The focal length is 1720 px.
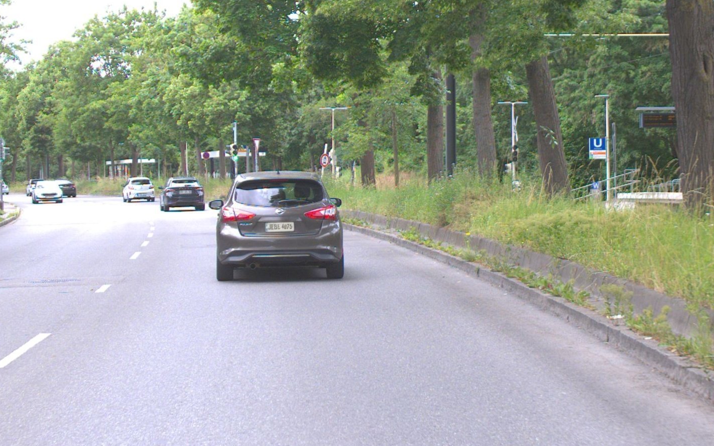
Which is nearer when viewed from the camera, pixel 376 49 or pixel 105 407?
pixel 105 407

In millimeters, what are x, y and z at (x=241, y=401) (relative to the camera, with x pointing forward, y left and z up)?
(11643, 781, -1205)

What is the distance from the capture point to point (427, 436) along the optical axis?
32.9 feet

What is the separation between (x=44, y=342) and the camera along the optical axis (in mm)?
15625

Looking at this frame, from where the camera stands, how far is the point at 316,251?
22.6 metres

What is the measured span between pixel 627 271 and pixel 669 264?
2.37m

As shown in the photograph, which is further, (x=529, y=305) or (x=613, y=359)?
(x=529, y=305)

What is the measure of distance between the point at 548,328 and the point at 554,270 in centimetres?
453

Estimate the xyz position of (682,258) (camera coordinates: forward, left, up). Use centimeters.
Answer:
(1537, -290, -31)

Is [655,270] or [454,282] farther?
[454,282]

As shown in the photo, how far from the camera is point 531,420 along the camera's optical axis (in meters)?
10.7

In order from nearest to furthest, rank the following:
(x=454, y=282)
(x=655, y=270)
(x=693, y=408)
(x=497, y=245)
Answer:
(x=693, y=408), (x=655, y=270), (x=454, y=282), (x=497, y=245)

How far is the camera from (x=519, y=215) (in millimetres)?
26261

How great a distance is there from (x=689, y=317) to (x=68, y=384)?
504 cm

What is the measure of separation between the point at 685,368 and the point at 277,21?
46.6 metres

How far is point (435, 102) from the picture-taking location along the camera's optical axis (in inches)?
1800

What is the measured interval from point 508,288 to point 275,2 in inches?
1480

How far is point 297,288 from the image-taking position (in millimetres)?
22557

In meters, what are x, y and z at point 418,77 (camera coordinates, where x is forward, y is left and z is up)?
(52.97, -1.91, 4.45)

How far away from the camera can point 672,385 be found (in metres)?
12.3

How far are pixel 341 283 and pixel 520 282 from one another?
3.11 meters

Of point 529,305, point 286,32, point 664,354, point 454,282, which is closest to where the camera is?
point 664,354

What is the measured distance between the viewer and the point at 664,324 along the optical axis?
1393 centimetres
